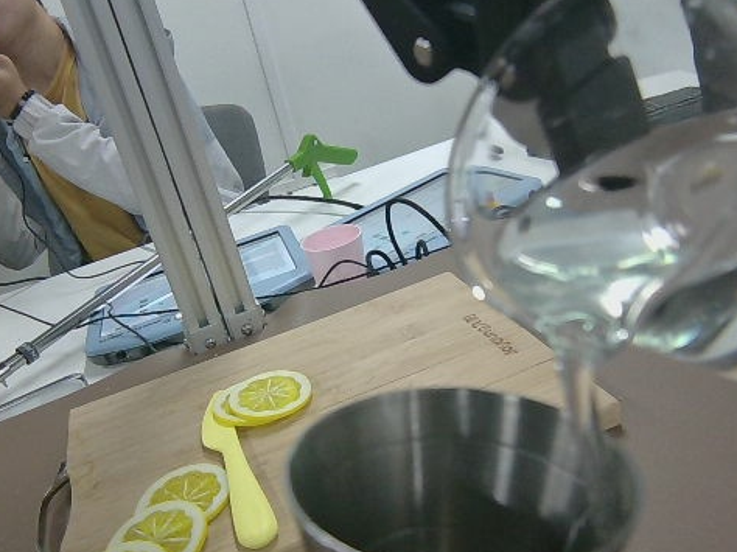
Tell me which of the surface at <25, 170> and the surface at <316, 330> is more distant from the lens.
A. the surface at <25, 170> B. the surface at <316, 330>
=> A
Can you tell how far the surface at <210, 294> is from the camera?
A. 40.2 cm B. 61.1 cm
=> B
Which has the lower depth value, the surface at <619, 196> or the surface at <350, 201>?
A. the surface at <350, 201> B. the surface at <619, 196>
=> B
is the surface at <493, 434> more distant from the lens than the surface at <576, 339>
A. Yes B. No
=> A
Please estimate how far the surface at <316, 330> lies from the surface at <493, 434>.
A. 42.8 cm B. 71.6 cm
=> A
